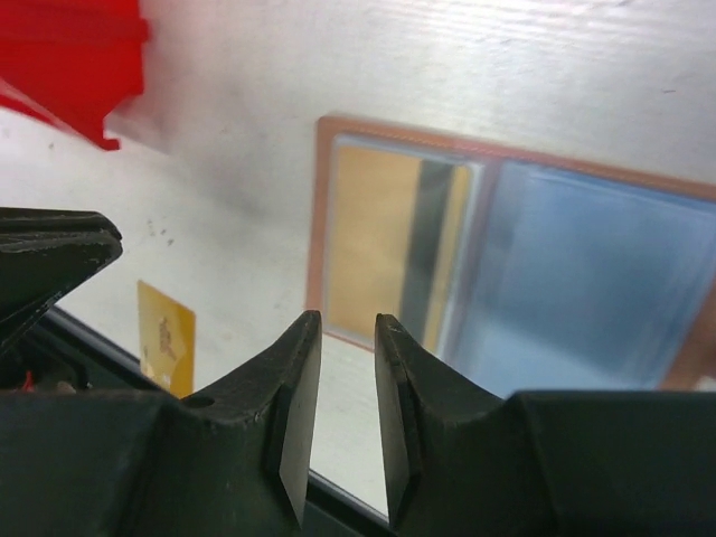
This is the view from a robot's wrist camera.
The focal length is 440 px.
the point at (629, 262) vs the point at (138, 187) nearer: The point at (629, 262)
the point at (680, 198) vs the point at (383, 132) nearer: The point at (680, 198)
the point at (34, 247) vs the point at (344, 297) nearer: The point at (34, 247)
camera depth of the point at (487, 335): 18 cm
